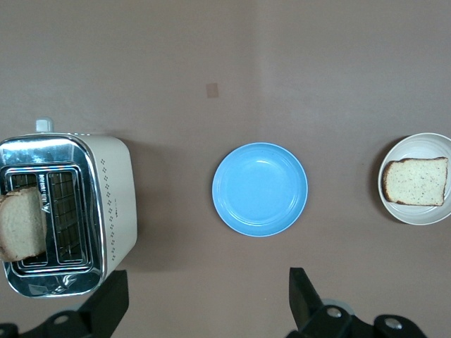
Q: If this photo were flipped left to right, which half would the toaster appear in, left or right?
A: right
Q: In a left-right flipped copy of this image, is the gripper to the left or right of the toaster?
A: left
